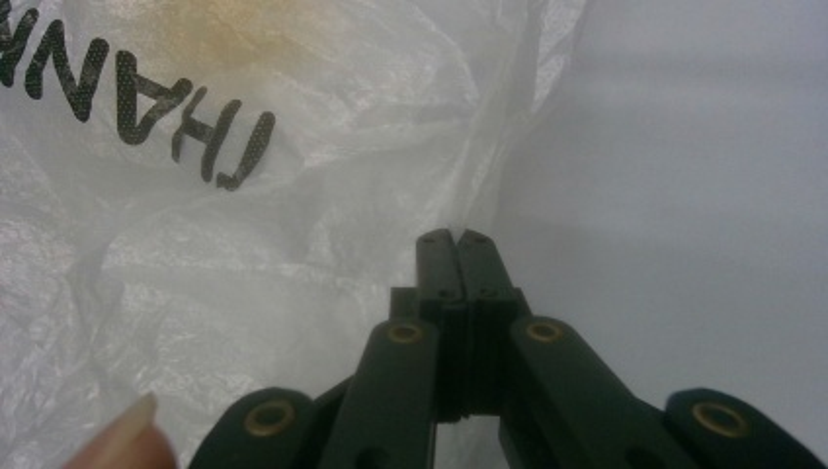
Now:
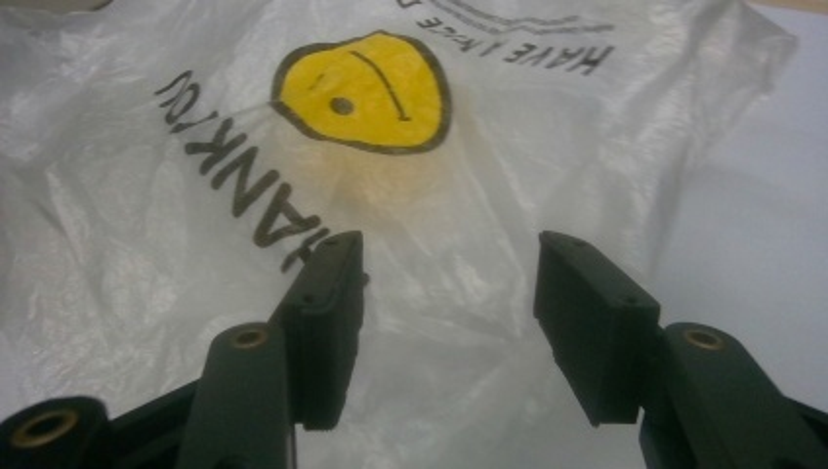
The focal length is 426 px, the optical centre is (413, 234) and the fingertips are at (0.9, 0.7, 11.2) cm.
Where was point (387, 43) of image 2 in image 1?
out of view
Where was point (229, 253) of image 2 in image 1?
[103, 167]
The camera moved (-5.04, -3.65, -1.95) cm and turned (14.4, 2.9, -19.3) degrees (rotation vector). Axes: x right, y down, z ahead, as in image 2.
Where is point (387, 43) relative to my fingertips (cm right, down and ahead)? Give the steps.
Same point in image 1: out of view, so can't triangulate
Depth ≈ 25.6 cm
Right of the camera = (x − centre x) × depth ÷ focal length = (387 − 413) × 25.6 ÷ 426 = -1.6 cm
Down from the camera = (y − centre y) × depth ÷ focal length = (43 − 234) × 25.6 ÷ 426 = -11.5 cm
From the fingertips = (right, down, depth) − fingertips = (-1.6, -11.5, 25.6) − (0.9, 0.7, 11.2) = (-2.5, -12.2, 14.4) cm
If I closed now, would that point be between the fingertips? no
